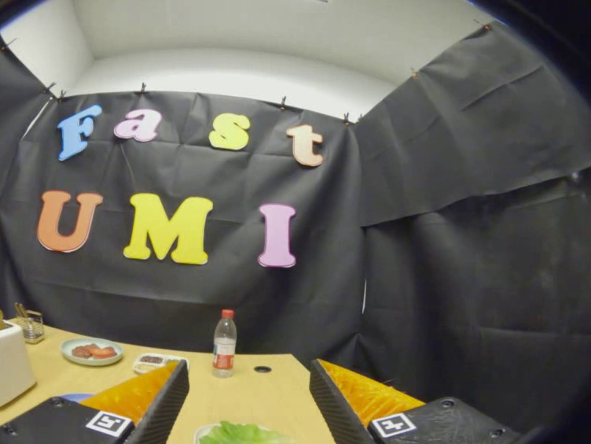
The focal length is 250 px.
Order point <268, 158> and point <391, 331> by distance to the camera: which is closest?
point <391, 331>
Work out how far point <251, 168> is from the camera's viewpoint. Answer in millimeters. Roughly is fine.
1143
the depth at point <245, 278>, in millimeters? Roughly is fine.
1006
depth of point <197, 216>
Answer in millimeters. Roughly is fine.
1007
